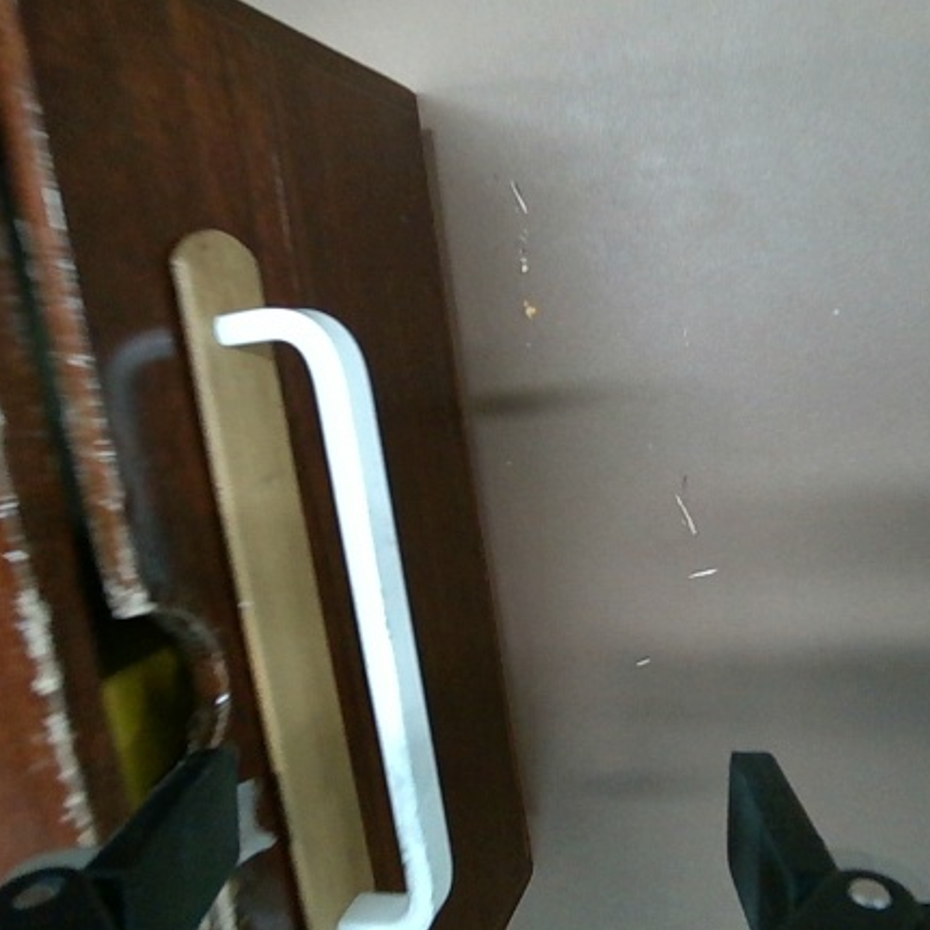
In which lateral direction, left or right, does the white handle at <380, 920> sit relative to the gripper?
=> left
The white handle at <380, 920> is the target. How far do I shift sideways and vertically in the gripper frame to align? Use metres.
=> left: 0.029 metres, down: 0.058 metres
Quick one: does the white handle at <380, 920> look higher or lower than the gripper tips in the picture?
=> lower
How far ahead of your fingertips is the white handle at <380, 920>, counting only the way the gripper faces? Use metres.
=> roughly 0.040 metres
